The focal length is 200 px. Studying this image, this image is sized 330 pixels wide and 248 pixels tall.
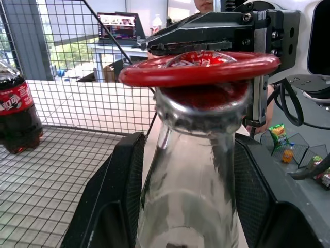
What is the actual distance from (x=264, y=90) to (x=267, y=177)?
8.0 cm

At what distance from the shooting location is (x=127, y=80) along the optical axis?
0.06 meters

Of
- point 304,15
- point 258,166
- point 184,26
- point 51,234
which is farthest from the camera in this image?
point 51,234

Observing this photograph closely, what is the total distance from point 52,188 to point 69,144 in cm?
9.6

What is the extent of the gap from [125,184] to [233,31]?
3.69 inches

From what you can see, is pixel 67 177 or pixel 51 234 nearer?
pixel 51 234

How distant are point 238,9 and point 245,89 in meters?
0.09

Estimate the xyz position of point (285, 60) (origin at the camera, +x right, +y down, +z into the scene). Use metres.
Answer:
(0.074, -0.041, 0.126)

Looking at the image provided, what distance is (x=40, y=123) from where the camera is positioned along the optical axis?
32.2cm

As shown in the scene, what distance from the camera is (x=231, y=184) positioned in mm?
78

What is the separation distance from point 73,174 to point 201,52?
9.93 inches

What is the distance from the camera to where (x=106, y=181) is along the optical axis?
0.07 metres

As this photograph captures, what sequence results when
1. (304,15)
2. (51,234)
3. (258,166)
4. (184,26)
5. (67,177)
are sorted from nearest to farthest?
(258,166) → (184,26) → (304,15) → (51,234) → (67,177)

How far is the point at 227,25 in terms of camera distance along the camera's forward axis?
103 mm

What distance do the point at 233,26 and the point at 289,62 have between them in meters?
0.05

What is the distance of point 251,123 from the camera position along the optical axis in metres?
0.13

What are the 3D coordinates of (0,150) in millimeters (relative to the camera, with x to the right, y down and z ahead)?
(-252, 38, 307)

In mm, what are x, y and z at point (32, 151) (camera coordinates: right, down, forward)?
(-204, 40, 310)

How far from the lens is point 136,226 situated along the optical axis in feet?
0.25

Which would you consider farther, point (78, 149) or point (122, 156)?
point (78, 149)

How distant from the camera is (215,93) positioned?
0.221ft

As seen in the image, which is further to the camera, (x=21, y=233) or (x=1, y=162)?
(x=1, y=162)

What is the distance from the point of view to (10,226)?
7.96 inches
